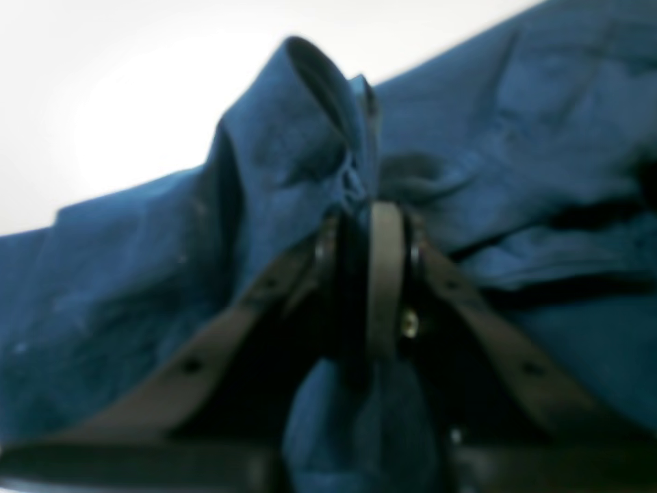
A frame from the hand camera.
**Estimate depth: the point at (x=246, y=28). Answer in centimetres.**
20.1 centimetres

